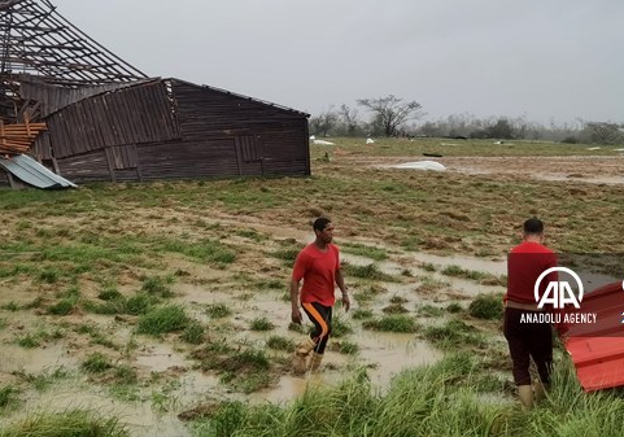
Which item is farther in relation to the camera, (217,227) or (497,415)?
(217,227)

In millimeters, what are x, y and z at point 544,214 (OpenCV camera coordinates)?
(6428, -95, 18845)

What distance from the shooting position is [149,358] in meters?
8.00

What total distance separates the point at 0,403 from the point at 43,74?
79.6ft

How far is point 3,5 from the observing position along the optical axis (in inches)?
1113

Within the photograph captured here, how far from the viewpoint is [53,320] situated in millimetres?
9388

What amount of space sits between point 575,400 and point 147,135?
2513cm

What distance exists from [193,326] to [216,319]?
48cm

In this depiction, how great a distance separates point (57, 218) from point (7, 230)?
218 centimetres

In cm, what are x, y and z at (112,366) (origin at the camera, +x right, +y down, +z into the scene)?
(-200, 148, 773)

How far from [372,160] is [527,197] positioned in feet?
69.9

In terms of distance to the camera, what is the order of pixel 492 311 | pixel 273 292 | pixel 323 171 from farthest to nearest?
1. pixel 323 171
2. pixel 273 292
3. pixel 492 311

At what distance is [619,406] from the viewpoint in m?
5.19

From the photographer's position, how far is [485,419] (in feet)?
17.1

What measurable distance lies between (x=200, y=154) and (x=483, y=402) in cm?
2481

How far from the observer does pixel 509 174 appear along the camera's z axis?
3359 centimetres

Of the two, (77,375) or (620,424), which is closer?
(620,424)

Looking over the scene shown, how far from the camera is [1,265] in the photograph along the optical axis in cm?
1282

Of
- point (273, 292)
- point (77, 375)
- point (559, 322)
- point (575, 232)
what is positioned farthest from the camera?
point (575, 232)

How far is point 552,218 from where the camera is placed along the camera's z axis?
1807 cm

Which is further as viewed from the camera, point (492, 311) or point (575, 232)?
point (575, 232)

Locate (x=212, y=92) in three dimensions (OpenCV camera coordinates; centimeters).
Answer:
(-403, -524, 2948)

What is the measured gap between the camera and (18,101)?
89.4 feet
